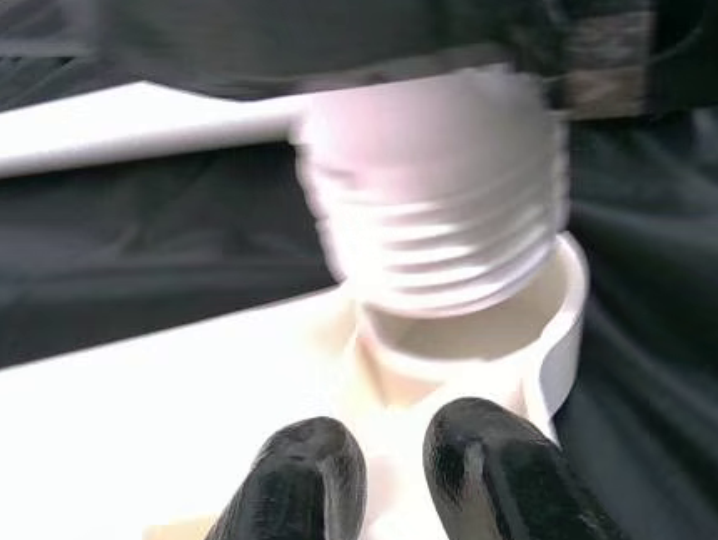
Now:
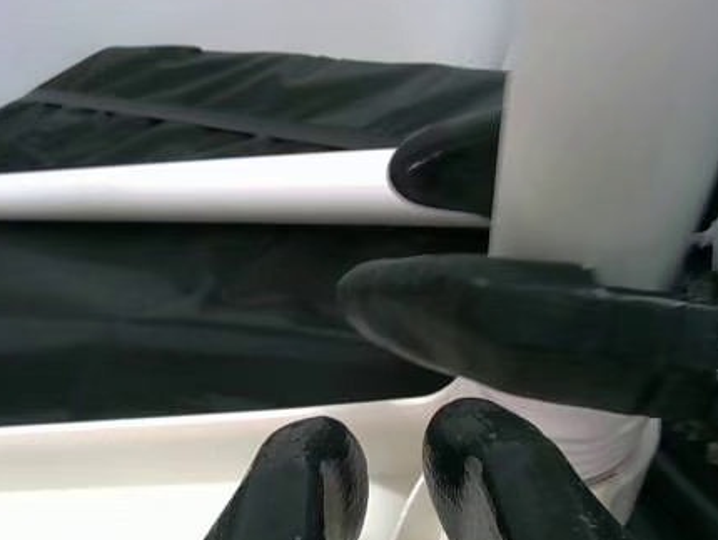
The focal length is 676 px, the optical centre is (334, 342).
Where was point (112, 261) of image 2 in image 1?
[27, 217]
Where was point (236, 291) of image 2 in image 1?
[161, 231]
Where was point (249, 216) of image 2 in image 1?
[167, 147]
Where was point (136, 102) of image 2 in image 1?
[43, 42]
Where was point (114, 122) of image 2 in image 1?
[22, 67]
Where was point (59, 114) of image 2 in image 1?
out of view
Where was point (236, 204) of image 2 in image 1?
[150, 135]
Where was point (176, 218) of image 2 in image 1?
[89, 160]
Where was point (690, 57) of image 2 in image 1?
out of view
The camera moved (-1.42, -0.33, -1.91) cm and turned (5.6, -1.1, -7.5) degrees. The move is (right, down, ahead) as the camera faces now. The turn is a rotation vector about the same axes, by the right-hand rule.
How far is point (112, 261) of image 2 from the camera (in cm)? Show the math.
In image 1: (27, 217)
Lens distortion: small
Corrected for the turn = (27, 217) rotated by (-5.6, 1.1, 7.5) degrees = (61, 248)
Shift in x = 61 - 112 = -51 px
Pixels from centre = 61 - 334 = -273 px
Depth = (focal length · move right - pixels from centre · move ahead) / shift = (676 · (-1.42) - (-273) · (-1.91)) / (-51) = (-959.92 - 521.43) / (-51) = -1481.35 / (-51) = 29.0 cm
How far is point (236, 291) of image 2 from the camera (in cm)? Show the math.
In image 1: (161, 231)
Lens distortion: small
Corrected for the turn = (161, 231) rotated by (-5.6, 1.1, 7.5) degrees = (188, 278)
Shift in x = 188 - 236 = -48 px
Pixels from centre = 188 - 334 = -146 px
Depth = (focal length · move right - pixels from centre · move ahead) / shift = (676 · (-1.42) - (-146) · (-1.91)) / (-48) = (-959.92 - 278.86) / (-48) = -1238.78 / (-48) = 25.8 cm
